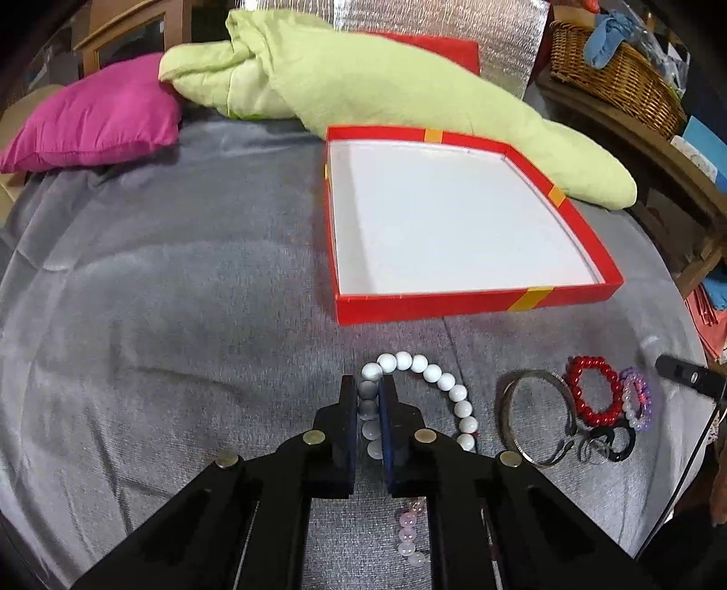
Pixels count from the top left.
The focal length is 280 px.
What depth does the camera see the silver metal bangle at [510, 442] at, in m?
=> 0.128
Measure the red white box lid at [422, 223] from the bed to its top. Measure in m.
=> 0.034
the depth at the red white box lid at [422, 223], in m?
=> 0.226
